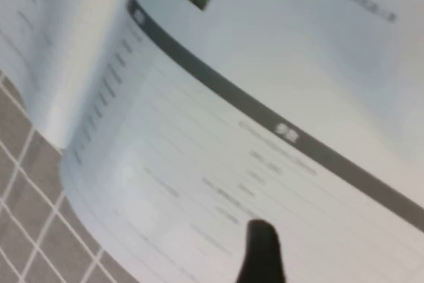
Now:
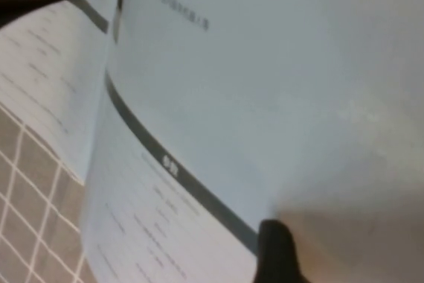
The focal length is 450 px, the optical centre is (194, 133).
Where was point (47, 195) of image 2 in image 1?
[17, 157]
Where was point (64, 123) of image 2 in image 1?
[45, 80]
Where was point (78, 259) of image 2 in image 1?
[42, 227]
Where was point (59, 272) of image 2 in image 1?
[18, 241]
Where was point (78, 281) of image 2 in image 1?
[38, 252]
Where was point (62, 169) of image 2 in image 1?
[35, 131]
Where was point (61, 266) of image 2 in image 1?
[22, 234]
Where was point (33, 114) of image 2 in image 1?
[13, 68]
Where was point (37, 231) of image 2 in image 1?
[1, 195]
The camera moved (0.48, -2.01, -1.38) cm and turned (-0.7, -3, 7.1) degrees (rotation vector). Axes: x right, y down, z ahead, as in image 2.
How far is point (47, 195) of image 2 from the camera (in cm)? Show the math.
Match in image 1: (17, 157)
Lens distortion: small
With the camera's turn undone = (17, 157) rotated by (0.7, 3, -7.1) degrees = (48, 171)
Parallax in y = 171 - 195 = -24 px
Pixels from centre = 171 - 133 = 38 px
Depth = (focal length * move down - pixels from centre * move ahead) / parallax = (450 * (-2.01) - 38 * (-1.38)) / (-24) = (-904.5 - (-52.44)) / (-24) = -852.06 / (-24) = 35.5 cm
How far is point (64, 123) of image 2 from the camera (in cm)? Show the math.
Match in image 1: (45, 80)
Lens distortion: small
With the camera's turn undone = (45, 80) rotated by (0.7, 3, -7.1) degrees = (65, 92)
Parallax in y = 92 - 123 = -31 px
Pixels from centre = 92 - 133 = -41 px
Depth = (focal length * move down - pixels from centre * move ahead) / parallax = (450 * (-2.01) - (-41) * (-1.38)) / (-31) = (-904.5 - 56.58) / (-31) = -961.08 / (-31) = 31.0 cm
